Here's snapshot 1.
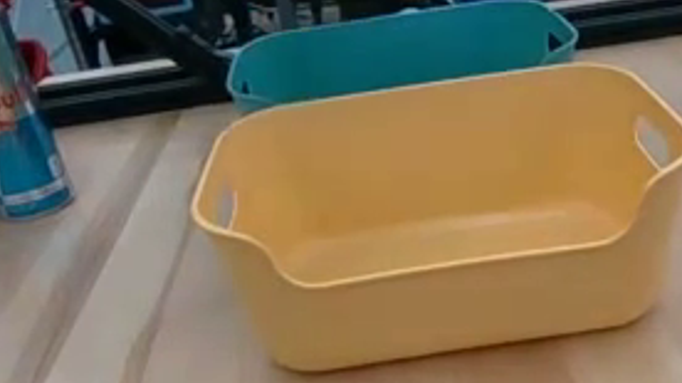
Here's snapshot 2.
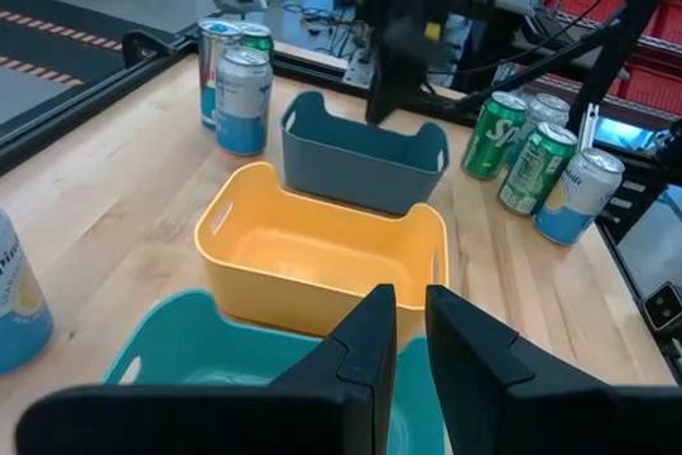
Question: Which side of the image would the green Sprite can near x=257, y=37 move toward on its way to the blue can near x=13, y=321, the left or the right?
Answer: left

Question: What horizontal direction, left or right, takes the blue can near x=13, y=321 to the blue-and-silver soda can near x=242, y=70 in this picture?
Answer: right

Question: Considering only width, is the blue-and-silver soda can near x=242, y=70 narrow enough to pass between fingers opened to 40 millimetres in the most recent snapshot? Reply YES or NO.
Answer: NO

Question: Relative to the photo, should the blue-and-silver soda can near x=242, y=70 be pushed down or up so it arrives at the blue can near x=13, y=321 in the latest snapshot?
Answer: down

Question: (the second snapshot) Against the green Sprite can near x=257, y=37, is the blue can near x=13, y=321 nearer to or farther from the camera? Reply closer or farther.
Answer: closer

